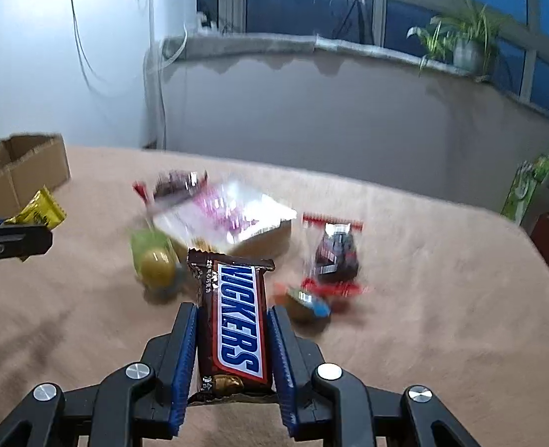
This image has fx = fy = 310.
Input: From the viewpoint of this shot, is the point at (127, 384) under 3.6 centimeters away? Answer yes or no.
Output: No
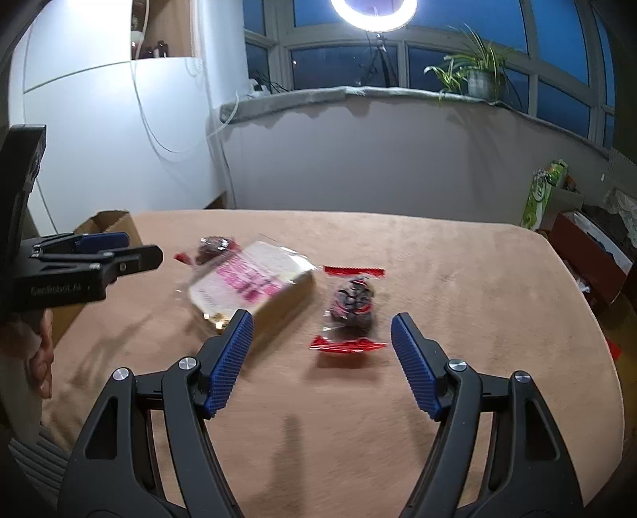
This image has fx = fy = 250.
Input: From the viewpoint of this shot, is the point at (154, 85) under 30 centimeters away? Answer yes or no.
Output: No
